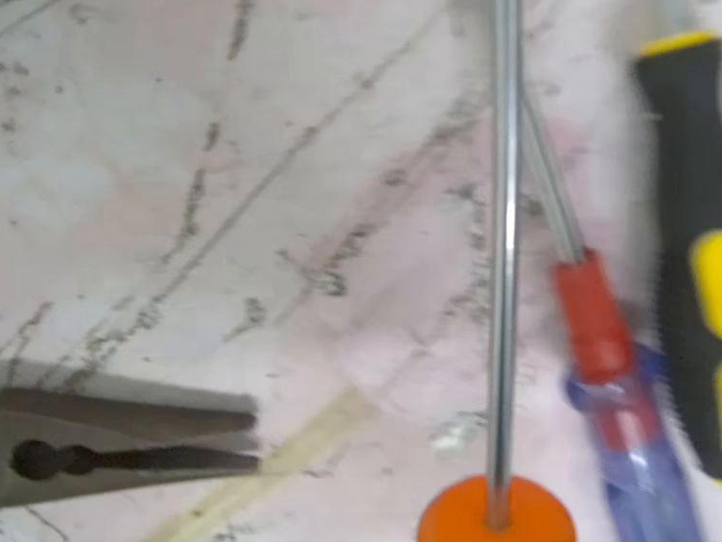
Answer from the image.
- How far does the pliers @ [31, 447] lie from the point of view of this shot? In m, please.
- Roughly 0.16 m from the viewpoint.
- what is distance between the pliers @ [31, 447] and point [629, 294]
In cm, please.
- Looks like 14 cm.
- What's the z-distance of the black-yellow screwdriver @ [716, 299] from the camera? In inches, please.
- It's roughly 4 in from the lens.
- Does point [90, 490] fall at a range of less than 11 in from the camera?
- yes
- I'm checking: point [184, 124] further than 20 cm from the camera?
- no
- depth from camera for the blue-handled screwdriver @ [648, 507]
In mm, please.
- 131 mm.
